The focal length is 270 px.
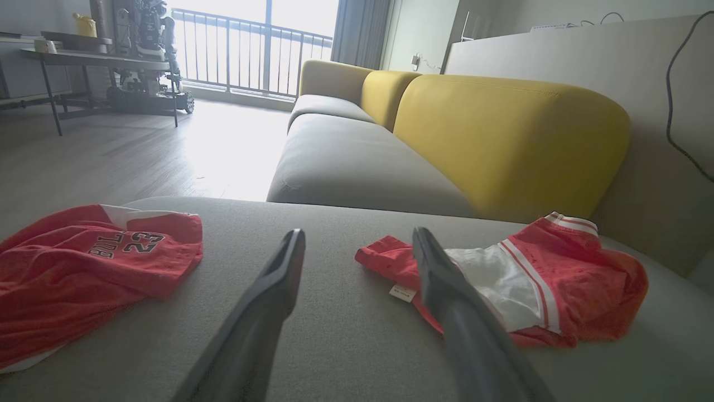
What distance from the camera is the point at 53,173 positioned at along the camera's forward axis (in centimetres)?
116.1

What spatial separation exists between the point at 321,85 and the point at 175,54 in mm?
1285

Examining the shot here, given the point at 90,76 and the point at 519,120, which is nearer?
the point at 519,120

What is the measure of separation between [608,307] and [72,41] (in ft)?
10.024

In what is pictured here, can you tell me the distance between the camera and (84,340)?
8.41 inches

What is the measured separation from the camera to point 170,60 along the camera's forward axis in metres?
2.293

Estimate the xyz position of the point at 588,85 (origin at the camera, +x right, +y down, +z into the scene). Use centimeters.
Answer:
(72.5, -33.5, 81.5)

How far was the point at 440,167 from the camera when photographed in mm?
1031

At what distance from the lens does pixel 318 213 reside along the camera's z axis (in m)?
0.466

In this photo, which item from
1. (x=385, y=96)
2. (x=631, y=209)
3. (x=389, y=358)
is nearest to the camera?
(x=389, y=358)

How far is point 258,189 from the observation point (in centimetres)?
138.3

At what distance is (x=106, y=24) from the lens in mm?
2311

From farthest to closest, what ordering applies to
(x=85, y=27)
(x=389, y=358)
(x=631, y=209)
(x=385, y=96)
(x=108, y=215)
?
(x=85, y=27), (x=385, y=96), (x=631, y=209), (x=108, y=215), (x=389, y=358)

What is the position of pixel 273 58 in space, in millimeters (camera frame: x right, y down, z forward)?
(-1003, -1649, 3335)

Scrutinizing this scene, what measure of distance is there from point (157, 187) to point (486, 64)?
1.676m

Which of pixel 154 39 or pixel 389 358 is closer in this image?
pixel 389 358

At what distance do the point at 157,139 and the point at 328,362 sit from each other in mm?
2054

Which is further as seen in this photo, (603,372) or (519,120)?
(519,120)

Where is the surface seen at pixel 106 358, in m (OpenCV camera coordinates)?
(-0.197, 0.131, 0.206)

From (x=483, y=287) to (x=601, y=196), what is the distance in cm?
67.1

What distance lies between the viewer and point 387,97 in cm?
175.5

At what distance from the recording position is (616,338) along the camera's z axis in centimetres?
29.2

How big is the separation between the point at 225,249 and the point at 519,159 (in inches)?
27.46
